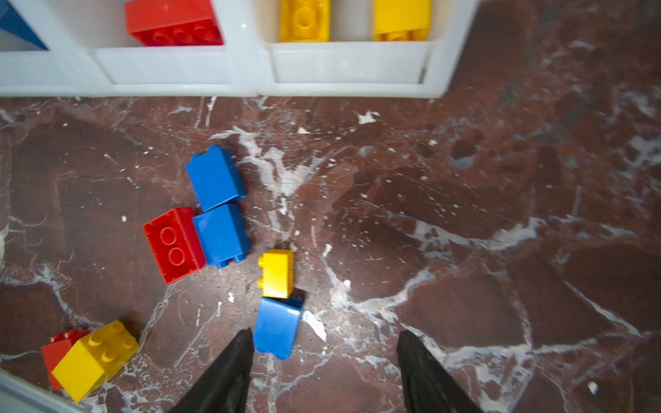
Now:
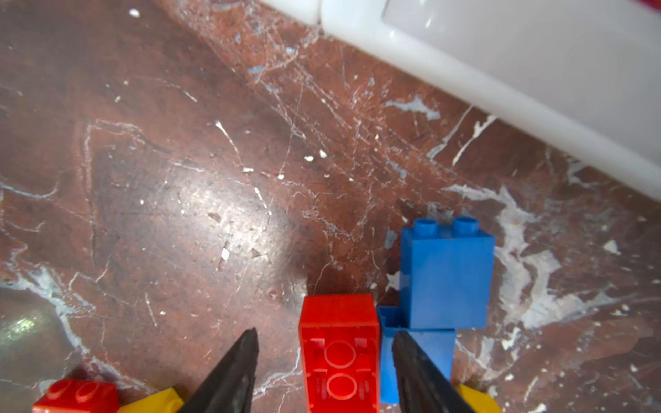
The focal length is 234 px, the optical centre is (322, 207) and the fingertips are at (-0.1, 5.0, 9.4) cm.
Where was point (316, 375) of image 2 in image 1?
[161, 253]
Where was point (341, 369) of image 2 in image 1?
[172, 245]
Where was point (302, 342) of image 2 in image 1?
[147, 235]
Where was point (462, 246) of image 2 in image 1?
[207, 157]
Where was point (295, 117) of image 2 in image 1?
[134, 137]
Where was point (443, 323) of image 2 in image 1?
[217, 201]
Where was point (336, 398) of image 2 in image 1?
[176, 264]
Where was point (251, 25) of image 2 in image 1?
[107, 109]
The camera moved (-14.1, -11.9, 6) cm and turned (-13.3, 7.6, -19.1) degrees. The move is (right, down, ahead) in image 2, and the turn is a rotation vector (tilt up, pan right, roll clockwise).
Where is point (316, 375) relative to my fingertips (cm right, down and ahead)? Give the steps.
Same point in image 1: (161, 253)
Lens distortion: small
Without the rotation = (161, 253) rotated by (13.3, -7.6, 19.1) degrees = (111, 134)
Shift in y = 134 − 375 = -241 px
Pixels from centre = 134 − 207 = -73 px
Depth = (focal length × move down − pixels from centre × move ahead) / shift = (234 × (-11.9) − (-73) × 6) / (-241) = (-2784.6 − (-438)) / (-241) = -2346.6 / (-241) = 9.7 cm
Right of the camera ≈ -0.3 cm
Down from the camera ≈ 6.6 cm
From the fingertips = (right, down, depth) − fingertips = (-0.3, 6.6, 9.7) − (-0.1, 5.0, 9.4) = (-0.2, 1.6, 0.3) cm
If I closed now, would that point be between the fingertips? maybe
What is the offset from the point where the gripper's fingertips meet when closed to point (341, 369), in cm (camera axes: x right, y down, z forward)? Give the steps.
Same point in image 1: (172, 245)
Lens distortion: small
Without the rotation = (172, 245) rotated by (13.3, -7.6, 19.1) degrees = (126, 129)
Shift in y = 129 − 369 = -240 px
Pixels from centre = 129 − 207 = -78 px
Depth = (focal length × move down − pixels from centre × move ahead) / shift = (234 × (-11.9) − (-78) × 6) / (-240) = (-2784.6 − (-468)) / (-240) = -2316.6 / (-240) = 9.7 cm
Right of the camera ≈ 0.8 cm
Down from the camera ≈ 6.4 cm
From the fingertips = (right, down, depth) − fingertips = (0.8, 6.4, 9.7) − (-0.1, 5.0, 9.4) = (0.9, 1.4, 0.3) cm
If I closed now, would that point be between the fingertips? maybe
